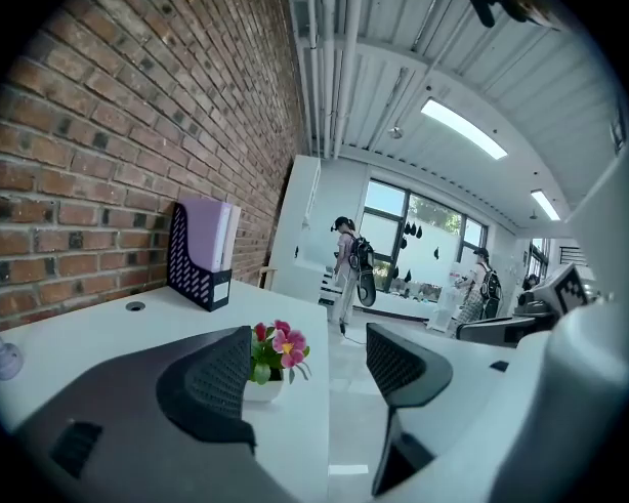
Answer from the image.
[INFO] the flowers seen at (x=277, y=346) depth value: 0.6 feet.
[INFO] point (x=194, y=209) depth from viewpoint: 1.3 feet.
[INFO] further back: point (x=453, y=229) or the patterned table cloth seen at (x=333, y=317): Not in the image.
[INFO] point (x=277, y=263) vs point (x=284, y=128) nearer camera: Point (x=284, y=128).
